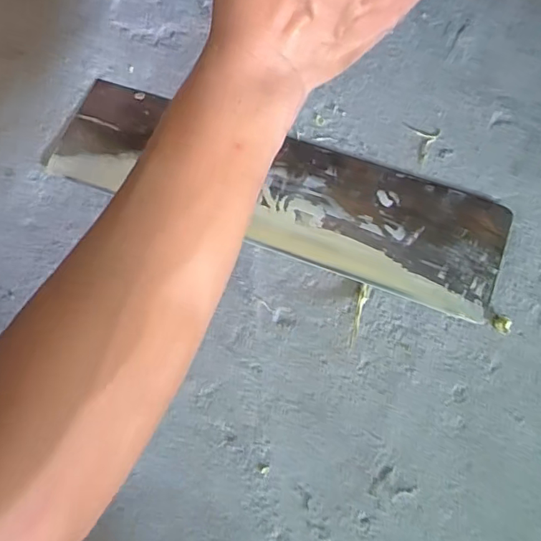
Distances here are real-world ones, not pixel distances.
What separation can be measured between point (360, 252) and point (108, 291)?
19.0 cm

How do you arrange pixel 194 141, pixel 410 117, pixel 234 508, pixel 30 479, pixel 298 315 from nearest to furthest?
pixel 30 479 < pixel 194 141 < pixel 234 508 < pixel 298 315 < pixel 410 117

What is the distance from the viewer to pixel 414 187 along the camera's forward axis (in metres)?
0.352

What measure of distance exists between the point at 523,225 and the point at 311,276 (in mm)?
155

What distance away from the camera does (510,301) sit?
33.2cm

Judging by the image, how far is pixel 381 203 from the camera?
0.350 meters

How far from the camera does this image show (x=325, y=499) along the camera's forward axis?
0.303 meters

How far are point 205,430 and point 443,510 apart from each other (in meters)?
0.155

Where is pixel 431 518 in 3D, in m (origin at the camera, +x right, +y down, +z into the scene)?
(0.098, 0.151, 0.297)

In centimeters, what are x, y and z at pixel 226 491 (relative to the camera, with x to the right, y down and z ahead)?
(-2.8, 13.9, 30.6)

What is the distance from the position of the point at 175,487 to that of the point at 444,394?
18.2 cm

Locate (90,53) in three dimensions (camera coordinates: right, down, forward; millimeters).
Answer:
(-147, -178, 399)

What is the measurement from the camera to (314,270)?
34.5 centimetres

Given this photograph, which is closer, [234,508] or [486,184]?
[234,508]

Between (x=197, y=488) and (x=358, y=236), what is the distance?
0.647 ft

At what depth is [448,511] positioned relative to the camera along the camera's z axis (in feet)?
0.975

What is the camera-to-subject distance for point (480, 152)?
0.361 meters

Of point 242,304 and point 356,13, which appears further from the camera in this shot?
point 242,304

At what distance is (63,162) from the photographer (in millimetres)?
371

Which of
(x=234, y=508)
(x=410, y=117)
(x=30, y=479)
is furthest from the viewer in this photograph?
(x=410, y=117)

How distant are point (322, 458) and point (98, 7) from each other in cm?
39.9

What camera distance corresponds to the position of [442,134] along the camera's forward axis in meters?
0.366

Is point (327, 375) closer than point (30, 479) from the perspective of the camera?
No
